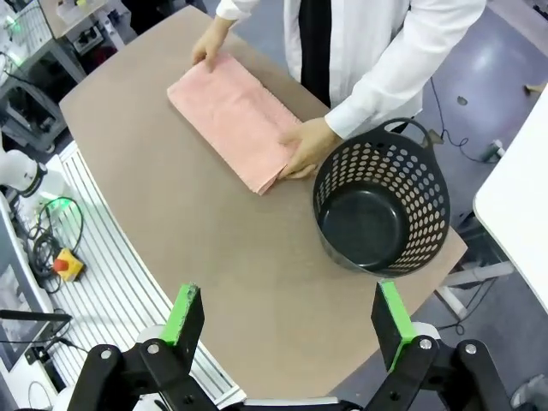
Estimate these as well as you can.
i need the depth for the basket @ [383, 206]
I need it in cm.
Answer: Roughly 67.7 cm from the viewpoint.
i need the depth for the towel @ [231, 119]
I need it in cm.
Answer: Roughly 71.4 cm from the viewpoint.
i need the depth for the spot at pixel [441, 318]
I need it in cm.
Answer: Roughly 142.5 cm from the viewpoint.
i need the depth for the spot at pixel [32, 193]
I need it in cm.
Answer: Roughly 78.2 cm from the viewpoint.
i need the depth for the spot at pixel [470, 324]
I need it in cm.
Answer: Roughly 139.4 cm from the viewpoint.
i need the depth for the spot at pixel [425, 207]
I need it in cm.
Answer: Roughly 55.5 cm from the viewpoint.
